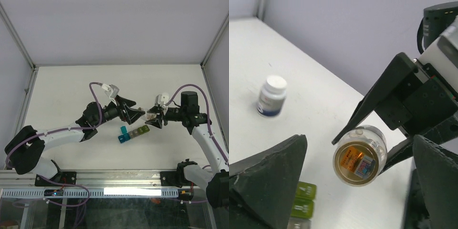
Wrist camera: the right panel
- depth from camera for the white cap @ column 276, row 82
- 36.6 cm.
- how far sideways is the white cap @ column 276, row 82 from the tool tip
- Left by 16.3 cm.
